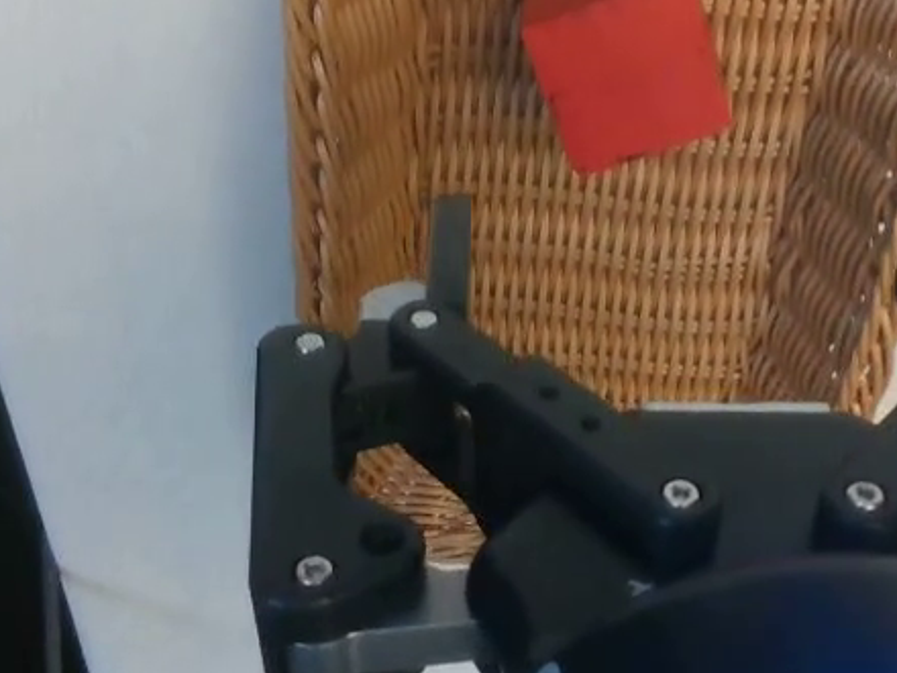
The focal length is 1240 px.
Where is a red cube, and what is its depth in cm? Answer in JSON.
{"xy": [626, 41], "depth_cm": 34.7}
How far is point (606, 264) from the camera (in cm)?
45.3
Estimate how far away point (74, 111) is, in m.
0.436
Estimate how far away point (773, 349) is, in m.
0.466
